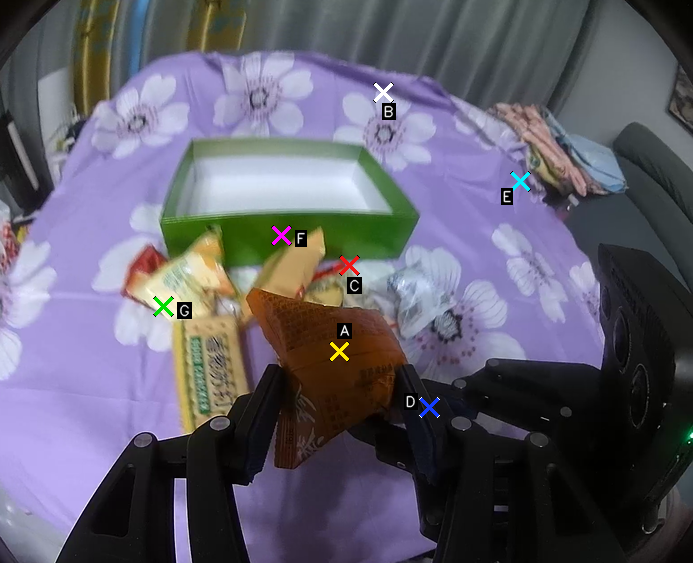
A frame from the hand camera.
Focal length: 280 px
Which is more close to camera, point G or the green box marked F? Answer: Point G, I think.
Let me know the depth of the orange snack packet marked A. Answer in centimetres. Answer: Looks like 11.0 cm.
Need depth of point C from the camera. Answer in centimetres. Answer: The camera is 31.3 cm from point C.
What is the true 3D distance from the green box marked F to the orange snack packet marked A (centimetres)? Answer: About 17.4 cm.
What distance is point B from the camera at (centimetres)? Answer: The camera is 52.5 cm from point B.
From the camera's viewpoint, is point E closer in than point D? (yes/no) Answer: No.
